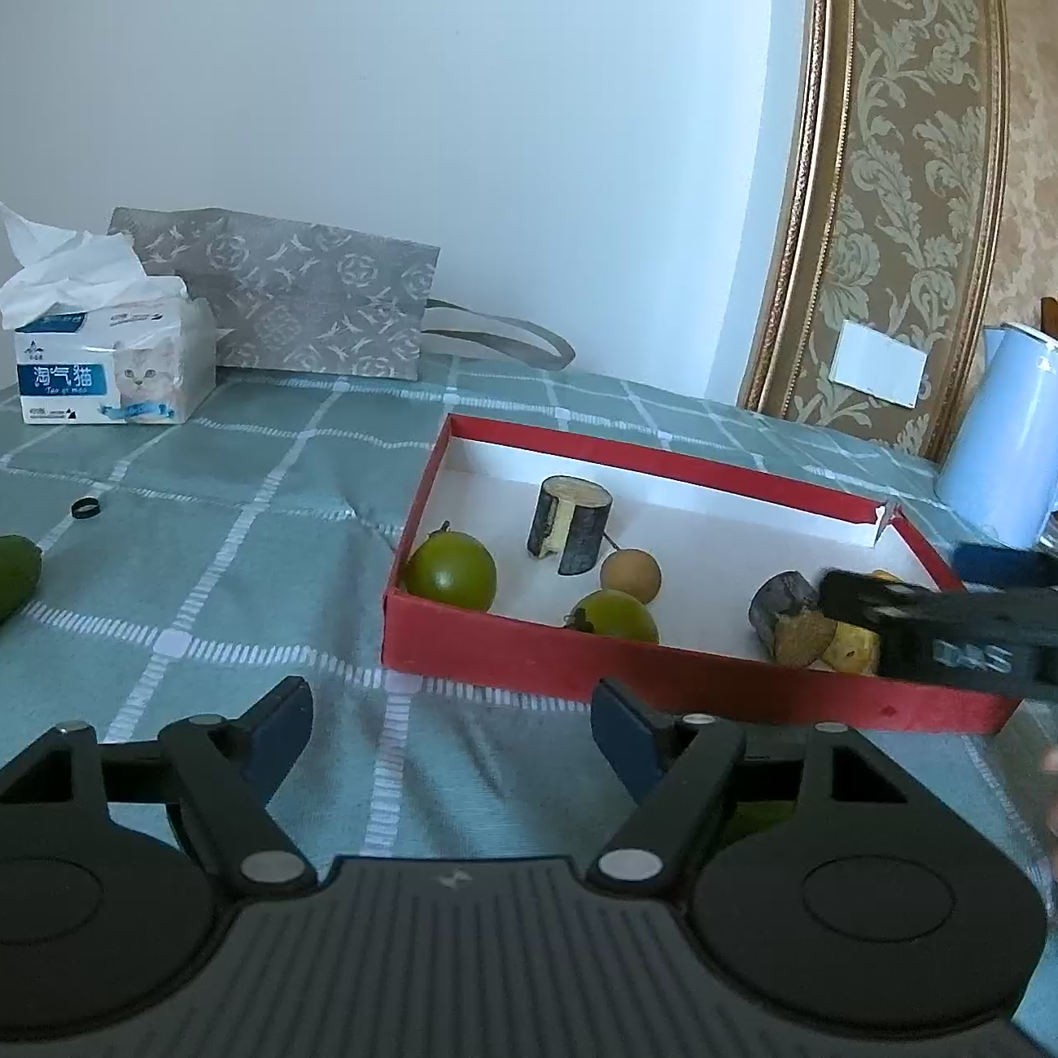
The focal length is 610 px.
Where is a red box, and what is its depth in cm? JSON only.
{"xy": [791, 519], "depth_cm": 36.2}
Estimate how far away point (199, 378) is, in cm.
40.4
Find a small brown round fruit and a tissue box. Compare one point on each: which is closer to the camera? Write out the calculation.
Small brown round fruit: pixel (628, 570), depth: about 25.6 cm
Tissue box: pixel (140, 361), depth: about 34.7 cm
Depths: 25.6 < 34.7
Closer to the camera: small brown round fruit
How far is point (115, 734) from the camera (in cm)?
16.9
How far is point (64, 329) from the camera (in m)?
0.331
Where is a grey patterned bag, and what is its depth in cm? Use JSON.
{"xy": [298, 295], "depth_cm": 46.4}
